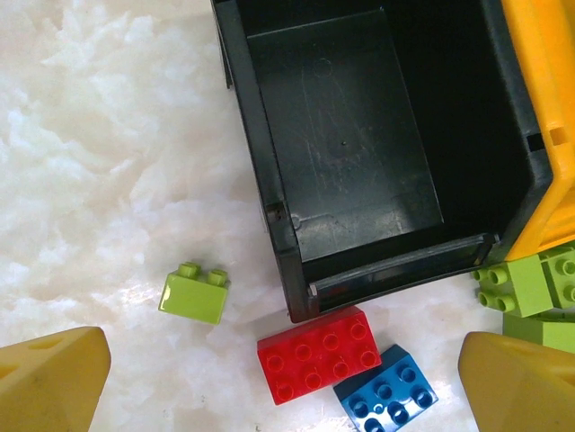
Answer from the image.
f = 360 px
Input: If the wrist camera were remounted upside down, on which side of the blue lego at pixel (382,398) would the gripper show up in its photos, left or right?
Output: Right.
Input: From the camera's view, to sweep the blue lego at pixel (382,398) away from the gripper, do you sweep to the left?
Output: No.
